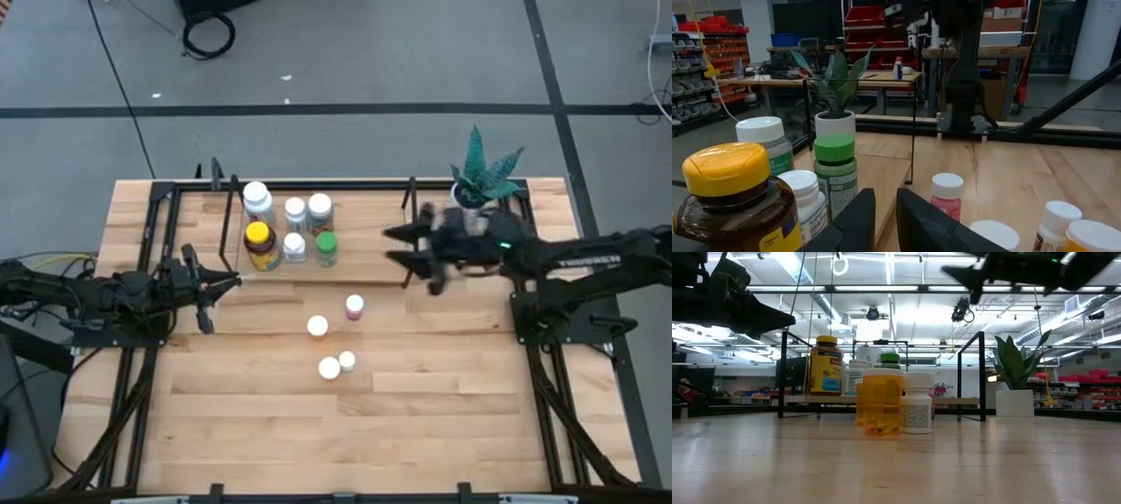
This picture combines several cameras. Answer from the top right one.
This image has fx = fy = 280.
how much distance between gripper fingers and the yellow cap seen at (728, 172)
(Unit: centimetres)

About 9.4 centimetres.

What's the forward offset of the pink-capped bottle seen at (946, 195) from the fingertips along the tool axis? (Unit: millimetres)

Something like 210 millimetres.

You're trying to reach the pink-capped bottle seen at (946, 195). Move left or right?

right

